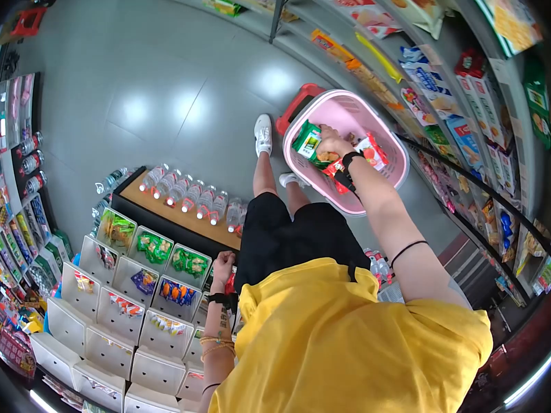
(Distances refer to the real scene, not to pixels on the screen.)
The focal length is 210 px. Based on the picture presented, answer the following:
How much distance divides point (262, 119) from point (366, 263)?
964 millimetres

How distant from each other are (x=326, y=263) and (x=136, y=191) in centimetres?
110.7

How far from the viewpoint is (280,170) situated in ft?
4.484

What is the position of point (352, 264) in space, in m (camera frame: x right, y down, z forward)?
(0.204, 0.156, 0.525)

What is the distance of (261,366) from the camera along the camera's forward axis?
0.247m

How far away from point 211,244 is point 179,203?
312mm

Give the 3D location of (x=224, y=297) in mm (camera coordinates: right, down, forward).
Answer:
(-155, 282, 599)

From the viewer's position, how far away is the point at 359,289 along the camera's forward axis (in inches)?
16.74

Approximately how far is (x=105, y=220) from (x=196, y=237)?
0.539 metres

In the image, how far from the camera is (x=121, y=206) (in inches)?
37.52

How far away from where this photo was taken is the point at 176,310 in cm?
97.6

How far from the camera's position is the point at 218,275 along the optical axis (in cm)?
64.7

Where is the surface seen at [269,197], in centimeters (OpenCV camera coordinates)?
(-2.3, -3.6, 88.1)

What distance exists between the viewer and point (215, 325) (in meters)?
0.503

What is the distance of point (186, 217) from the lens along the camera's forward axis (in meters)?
1.139

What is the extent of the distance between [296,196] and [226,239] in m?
0.466

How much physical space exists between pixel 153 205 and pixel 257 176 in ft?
2.103

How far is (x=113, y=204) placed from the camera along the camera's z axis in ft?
3.048
